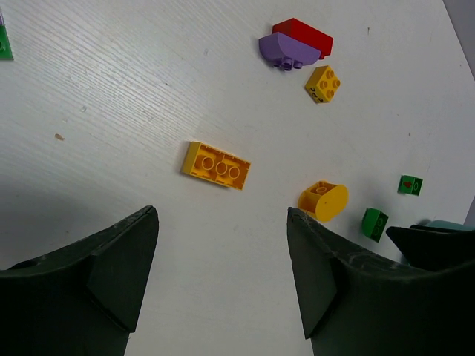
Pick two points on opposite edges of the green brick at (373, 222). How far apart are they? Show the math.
Actual span ≈ 4.6 cm
Edge pixels: (368, 237), (379, 210)
Span in the image = √((379 - 368)² + (237 - 210)²) = 29 px
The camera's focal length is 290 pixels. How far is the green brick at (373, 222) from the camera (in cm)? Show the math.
Distance = focal length · actual span / span in the image = 290 · 4.6 / 29 = 46.0 cm
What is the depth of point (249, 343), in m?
0.387
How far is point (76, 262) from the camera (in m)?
0.077
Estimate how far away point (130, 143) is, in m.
0.260
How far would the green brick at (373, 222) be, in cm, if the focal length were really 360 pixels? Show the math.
Distance = focal length · actual span / span in the image = 360 · 4.6 / 29 = 57.1 cm
